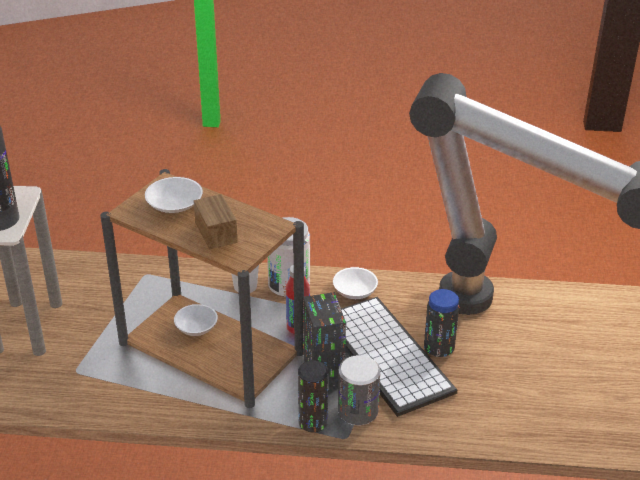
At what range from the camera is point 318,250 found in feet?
12.201

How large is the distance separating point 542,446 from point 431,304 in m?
0.327

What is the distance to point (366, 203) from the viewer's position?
3.942m

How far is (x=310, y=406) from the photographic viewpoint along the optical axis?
1895mm

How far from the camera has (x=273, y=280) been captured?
2.221 meters

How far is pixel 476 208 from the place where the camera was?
82.24 inches

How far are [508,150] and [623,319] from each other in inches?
19.54

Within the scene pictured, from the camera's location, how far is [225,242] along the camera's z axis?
1.861 meters

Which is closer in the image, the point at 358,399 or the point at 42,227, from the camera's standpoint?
the point at 358,399

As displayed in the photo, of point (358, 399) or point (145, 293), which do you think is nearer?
point (358, 399)

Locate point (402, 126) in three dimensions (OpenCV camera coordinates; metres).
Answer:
(0.333, -0.459, 4.371)

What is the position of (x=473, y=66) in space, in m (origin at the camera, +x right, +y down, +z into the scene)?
(0.678, -0.766, 4.777)

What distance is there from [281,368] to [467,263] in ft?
1.375

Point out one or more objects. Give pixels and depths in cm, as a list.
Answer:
- bowl (173, 194): 198.0 cm
- keyboard (395, 357): 207.1 cm

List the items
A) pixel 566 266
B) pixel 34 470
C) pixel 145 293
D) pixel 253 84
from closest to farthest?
pixel 145 293
pixel 34 470
pixel 566 266
pixel 253 84

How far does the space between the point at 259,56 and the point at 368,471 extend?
7.955 ft

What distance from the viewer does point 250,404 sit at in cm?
198.1

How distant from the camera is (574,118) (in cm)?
442.7
